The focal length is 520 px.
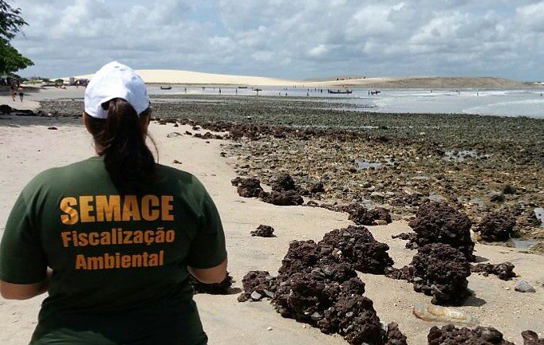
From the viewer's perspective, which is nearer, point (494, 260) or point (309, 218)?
point (494, 260)

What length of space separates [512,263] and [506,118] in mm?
32493

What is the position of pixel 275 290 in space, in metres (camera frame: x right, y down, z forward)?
(0.04, 1.17, 5.17)

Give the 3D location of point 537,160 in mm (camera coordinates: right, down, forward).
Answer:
(8579, -387, 16875)

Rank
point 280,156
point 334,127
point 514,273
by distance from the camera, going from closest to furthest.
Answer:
point 514,273 → point 280,156 → point 334,127

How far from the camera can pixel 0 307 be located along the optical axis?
181 inches

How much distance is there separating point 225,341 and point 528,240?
19.9 feet

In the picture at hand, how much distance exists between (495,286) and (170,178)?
4839 millimetres

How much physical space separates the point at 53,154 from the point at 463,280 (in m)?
11.1

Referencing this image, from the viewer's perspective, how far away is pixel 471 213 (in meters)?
9.98

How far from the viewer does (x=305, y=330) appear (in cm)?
454

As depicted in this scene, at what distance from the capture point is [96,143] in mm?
2047

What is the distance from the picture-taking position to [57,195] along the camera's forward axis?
6.31ft

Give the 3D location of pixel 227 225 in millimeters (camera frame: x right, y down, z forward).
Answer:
(-658, 794, 7754)

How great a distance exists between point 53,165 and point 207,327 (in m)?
8.64

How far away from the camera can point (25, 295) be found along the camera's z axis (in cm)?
211

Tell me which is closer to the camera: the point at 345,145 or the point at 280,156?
the point at 280,156

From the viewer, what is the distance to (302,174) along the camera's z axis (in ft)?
45.0

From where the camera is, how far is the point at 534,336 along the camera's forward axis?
410 centimetres

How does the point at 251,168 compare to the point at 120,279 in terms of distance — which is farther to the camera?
the point at 251,168

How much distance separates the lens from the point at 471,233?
27.6 ft

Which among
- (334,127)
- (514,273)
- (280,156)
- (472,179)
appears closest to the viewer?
(514,273)

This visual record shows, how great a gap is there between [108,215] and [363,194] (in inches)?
386
